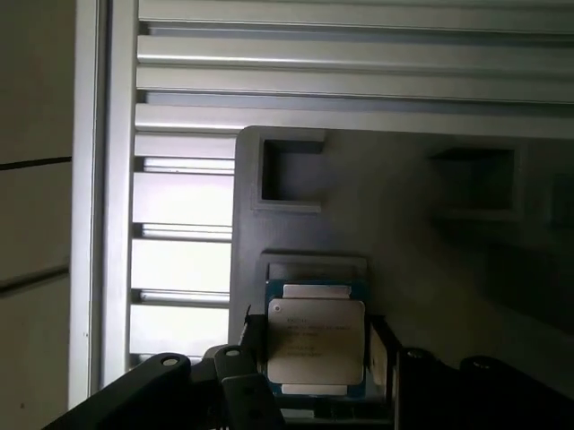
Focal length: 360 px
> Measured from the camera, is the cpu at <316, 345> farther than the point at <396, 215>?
No.
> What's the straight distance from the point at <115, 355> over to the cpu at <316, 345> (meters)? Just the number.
0.134
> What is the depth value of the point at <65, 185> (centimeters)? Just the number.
104.6
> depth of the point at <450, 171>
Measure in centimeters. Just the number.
20.0
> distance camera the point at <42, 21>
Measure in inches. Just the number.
40.6
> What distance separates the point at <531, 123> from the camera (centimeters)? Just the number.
20.3
